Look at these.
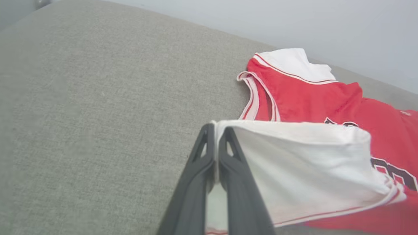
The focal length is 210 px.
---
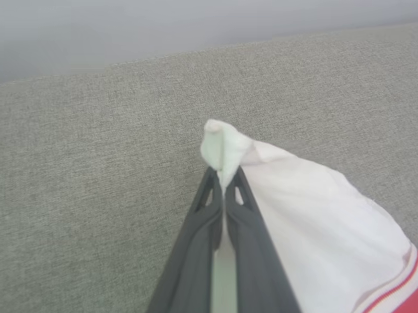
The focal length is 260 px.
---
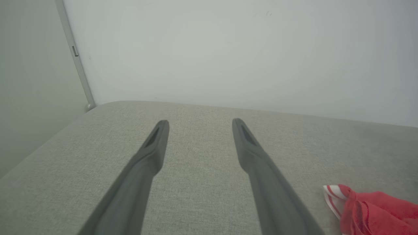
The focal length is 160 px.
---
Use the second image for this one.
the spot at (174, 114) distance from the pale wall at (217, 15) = 221 millimetres
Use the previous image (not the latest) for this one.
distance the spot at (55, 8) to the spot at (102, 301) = 320 millimetres
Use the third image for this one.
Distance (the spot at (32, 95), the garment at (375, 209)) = 798 millimetres
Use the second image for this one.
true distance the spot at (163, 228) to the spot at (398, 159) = 196 millimetres
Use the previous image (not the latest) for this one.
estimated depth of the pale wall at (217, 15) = 353 millimetres
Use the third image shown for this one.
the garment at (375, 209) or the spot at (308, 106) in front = the garment at (375, 209)
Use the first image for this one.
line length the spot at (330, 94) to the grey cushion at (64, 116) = 365 millimetres
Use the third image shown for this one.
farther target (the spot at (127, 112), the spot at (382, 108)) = the spot at (382, 108)
